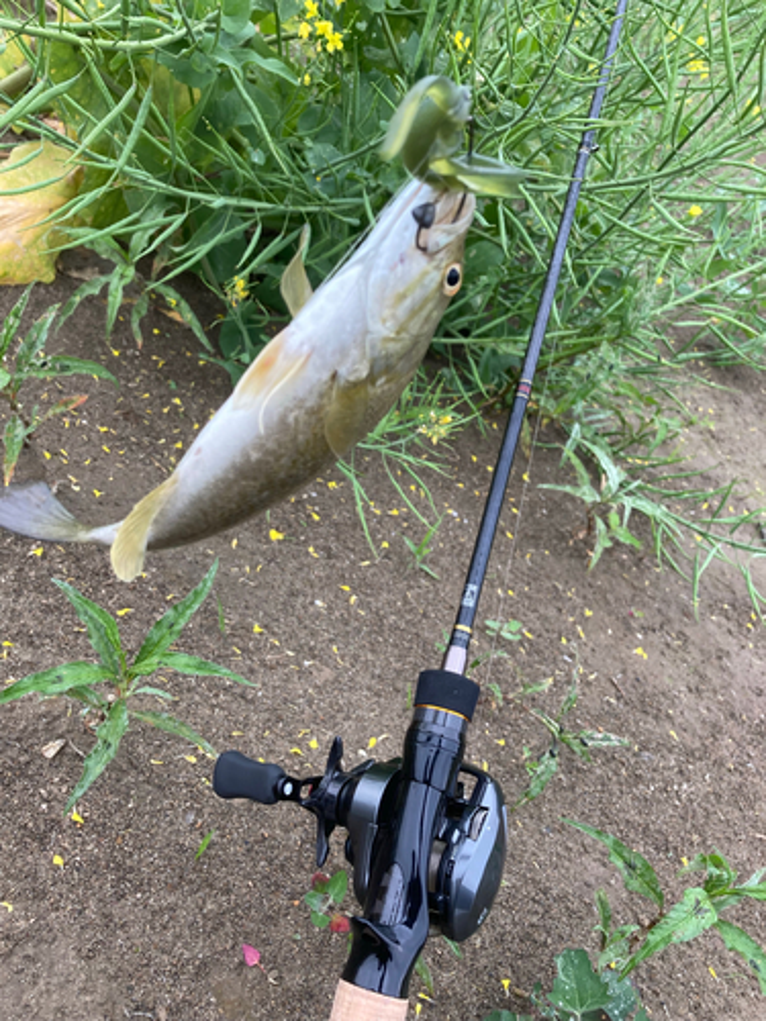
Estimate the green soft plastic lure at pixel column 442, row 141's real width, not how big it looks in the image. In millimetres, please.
26 millimetres
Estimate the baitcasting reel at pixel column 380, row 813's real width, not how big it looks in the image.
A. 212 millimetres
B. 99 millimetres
B. 99 millimetres
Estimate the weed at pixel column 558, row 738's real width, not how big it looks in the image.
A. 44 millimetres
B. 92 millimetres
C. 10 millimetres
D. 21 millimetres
B. 92 millimetres
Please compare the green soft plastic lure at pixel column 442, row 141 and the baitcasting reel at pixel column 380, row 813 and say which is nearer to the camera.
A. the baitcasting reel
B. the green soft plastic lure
B. the green soft plastic lure
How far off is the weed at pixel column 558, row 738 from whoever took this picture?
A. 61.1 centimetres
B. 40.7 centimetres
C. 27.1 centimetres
A. 61.1 centimetres
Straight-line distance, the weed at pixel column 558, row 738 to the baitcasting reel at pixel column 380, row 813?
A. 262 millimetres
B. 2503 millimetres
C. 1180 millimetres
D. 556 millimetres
A. 262 millimetres
